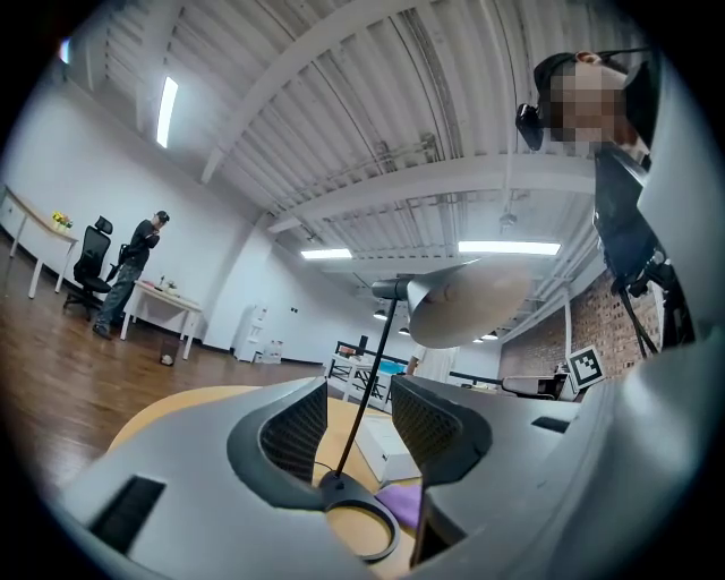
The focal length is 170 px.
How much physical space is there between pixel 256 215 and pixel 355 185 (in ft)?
7.816

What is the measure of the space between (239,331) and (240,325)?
0.118 meters

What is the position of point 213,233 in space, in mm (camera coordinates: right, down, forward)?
(-2686, -1002, 2495)

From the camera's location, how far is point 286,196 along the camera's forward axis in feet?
8.764

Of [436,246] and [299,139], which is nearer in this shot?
[299,139]

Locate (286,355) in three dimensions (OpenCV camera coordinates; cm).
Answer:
(-186.2, 168.4, 395.6)

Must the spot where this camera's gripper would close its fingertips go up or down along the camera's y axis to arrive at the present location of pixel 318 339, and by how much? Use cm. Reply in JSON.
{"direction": "down", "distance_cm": 146.0}

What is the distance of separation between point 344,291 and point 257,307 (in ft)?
9.838

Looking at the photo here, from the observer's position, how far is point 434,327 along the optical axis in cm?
18.4

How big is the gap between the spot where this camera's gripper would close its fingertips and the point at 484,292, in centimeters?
12.8

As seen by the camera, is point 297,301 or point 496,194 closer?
point 496,194

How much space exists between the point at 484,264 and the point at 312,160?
99.87 inches

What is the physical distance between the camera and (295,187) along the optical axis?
7.963 ft

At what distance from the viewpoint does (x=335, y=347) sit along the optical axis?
5.445 metres

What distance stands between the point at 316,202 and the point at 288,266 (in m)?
2.000

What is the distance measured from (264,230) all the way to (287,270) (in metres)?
1.085

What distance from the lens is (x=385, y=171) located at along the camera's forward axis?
182.1cm

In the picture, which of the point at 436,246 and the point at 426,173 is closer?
the point at 426,173

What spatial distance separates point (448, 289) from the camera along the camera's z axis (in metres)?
0.147

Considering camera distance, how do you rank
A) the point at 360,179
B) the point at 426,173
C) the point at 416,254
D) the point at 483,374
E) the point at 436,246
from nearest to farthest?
1. the point at 426,173
2. the point at 360,179
3. the point at 436,246
4. the point at 416,254
5. the point at 483,374

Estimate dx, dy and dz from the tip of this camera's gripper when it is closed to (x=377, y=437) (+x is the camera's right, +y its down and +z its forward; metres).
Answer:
(0.040, 0.355, 0.267)

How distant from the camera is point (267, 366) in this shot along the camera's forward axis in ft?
10.119

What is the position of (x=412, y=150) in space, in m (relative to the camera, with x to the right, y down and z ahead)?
(0.552, -1.451, 1.462)

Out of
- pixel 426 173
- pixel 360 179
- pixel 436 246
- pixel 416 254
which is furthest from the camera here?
pixel 416 254

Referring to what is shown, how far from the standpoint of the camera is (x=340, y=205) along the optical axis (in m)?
2.128

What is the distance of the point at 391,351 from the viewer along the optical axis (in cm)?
492.9

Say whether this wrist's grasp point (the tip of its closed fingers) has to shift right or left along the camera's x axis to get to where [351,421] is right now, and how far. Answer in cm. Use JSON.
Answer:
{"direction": "left", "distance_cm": 4.2}
